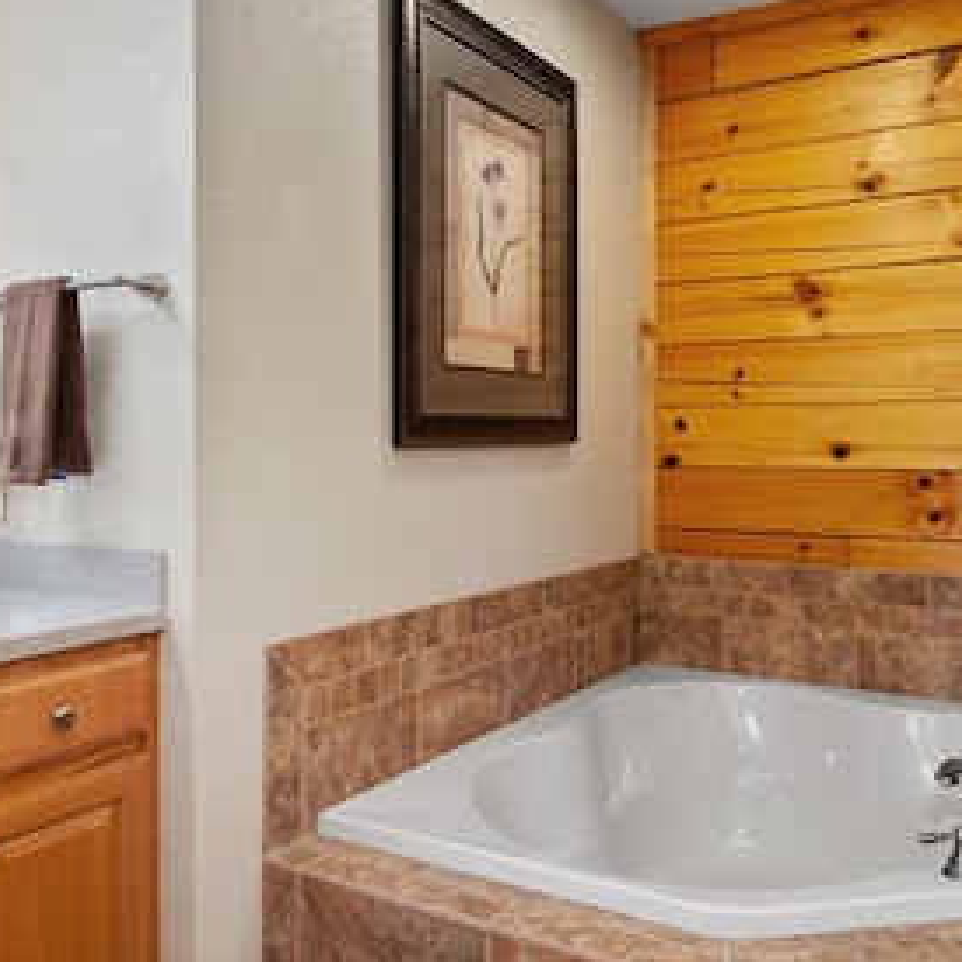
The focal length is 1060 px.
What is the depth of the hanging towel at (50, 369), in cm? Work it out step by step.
Endpoints: (32, 279), (48, 482)
Real span ≈ 33.4 cm
Span in pixels = sqrt((48 - 32)^2 + (482 - 279)^2) = 204 px
Depth = focal length * real span / span in pixels = 1060 * 33.4 / 204 = 173.5 cm
